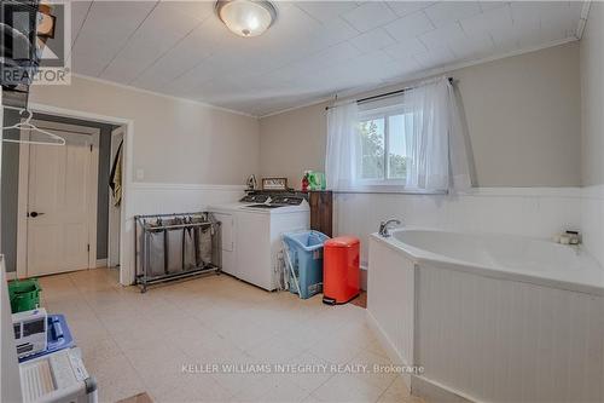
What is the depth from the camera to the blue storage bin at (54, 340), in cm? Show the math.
Edges: (18, 359), (74, 341)
Actual size across the view ≈ 28.2 cm
Size in pixels = sqrt((74 - 18)^2 + (359 - 341)^2) = 59 px
Focal length ≈ 280 px
Depth = focal length * actual size / size in pixels = 280 * 28.2 / 59 = 133.8 cm
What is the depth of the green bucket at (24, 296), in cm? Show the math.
Edges: (24, 279), (24, 311)
Actual size across the view ≈ 17.3 cm
Size in pixels = 311 - 279 = 32 px
Depth = focal length * actual size / size in pixels = 280 * 17.3 / 32 = 151.4 cm
